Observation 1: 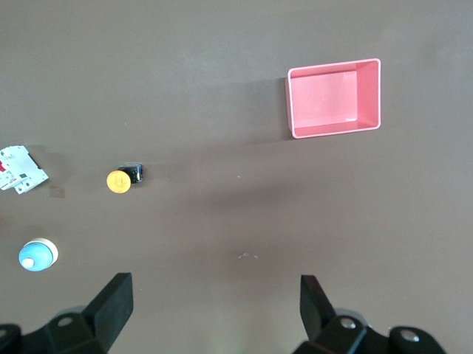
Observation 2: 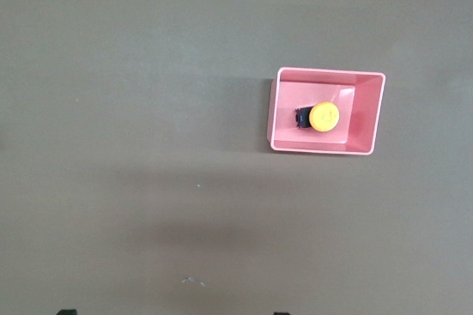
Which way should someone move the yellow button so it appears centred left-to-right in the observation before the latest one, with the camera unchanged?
right
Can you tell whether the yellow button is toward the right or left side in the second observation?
right
